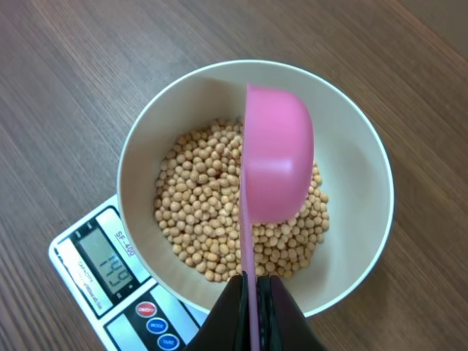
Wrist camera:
(1) To move the display to the centre of the picture, should it be slid right or left? Return JSON.
Solution: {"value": "right"}
(2) If you cut the photo in half but wanted to keep the display, which half would you throw away, left or right? Return JSON.
Solution: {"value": "right"}
(3) Would the part of the scale at (139, 318) survive a crop that discards the right half of the image? Return JSON.
Solution: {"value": "yes"}
